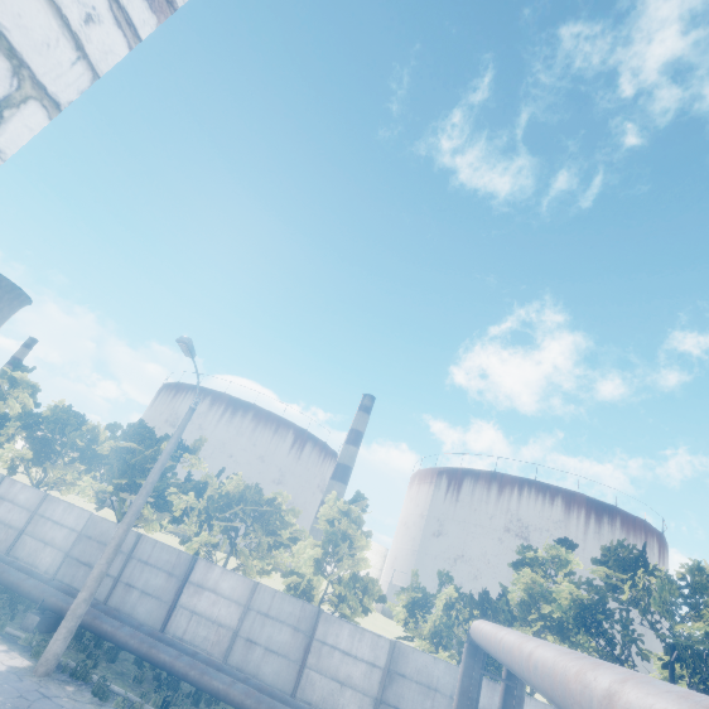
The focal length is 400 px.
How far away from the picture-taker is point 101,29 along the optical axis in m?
1.40

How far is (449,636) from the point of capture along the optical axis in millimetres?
16459

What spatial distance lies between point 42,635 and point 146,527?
721cm

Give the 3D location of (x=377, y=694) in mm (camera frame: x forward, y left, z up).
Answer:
(13671, -823, -11870)

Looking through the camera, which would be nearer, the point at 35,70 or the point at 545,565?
the point at 35,70

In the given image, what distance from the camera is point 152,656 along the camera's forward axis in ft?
41.8

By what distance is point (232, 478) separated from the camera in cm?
2324

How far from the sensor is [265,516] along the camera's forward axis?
20467mm

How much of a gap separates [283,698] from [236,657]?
10.7 feet

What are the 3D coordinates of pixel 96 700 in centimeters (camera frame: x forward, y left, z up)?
(1106, 719, -970)

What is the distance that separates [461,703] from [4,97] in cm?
1316

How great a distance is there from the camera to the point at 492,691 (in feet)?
43.9

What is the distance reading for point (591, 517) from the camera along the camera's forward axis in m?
70.1

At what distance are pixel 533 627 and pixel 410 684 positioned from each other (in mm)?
9621

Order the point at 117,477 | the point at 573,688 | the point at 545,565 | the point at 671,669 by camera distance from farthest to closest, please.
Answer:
1. the point at 545,565
2. the point at 117,477
3. the point at 671,669
4. the point at 573,688

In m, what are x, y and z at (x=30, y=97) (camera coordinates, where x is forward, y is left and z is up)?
(1.24, 0.97, 0.76)

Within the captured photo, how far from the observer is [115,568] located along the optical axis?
17.1m

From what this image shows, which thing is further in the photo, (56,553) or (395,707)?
(56,553)

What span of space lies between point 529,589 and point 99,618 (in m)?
19.5

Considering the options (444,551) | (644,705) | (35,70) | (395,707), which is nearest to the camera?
(35,70)

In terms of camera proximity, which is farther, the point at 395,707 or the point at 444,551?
the point at 444,551

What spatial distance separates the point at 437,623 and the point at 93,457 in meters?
19.3

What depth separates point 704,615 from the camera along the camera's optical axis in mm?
13158
